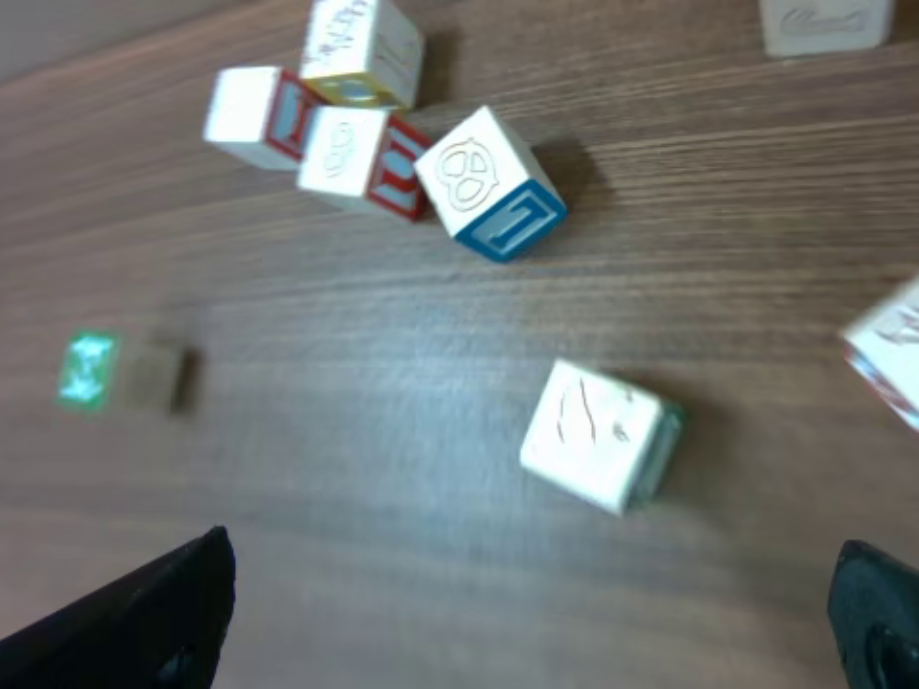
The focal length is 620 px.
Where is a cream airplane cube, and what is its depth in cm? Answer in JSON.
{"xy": [493, 194], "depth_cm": 17.6}
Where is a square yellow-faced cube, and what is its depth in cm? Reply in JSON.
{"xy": [360, 64], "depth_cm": 20.7}
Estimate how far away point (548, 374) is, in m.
0.194
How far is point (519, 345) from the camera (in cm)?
20.0
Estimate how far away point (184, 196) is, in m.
0.282
